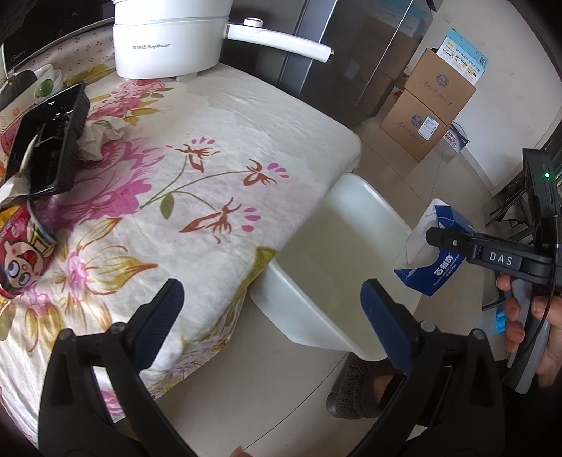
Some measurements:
the spot at (x=335, y=366) range from camera ... 41.1 cm
distance from camera to the spot at (x=252, y=63) ... 46.9 cm
the spot at (x=335, y=366) ↔ the spot at (x=274, y=253) distance ... 41.9 cm
